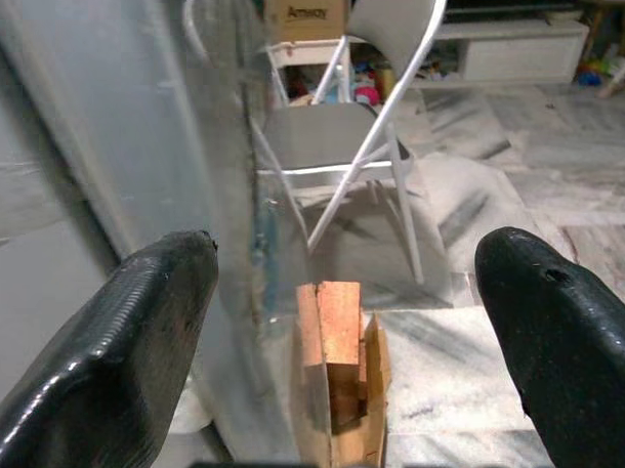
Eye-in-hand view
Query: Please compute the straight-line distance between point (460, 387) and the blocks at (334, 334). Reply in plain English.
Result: Best guess: 32.6 cm.
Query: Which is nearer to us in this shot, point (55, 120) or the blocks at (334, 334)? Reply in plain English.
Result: Point (55, 120), by the look of it.
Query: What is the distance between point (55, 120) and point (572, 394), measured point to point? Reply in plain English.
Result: 13.2 cm
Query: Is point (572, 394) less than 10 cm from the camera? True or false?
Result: true
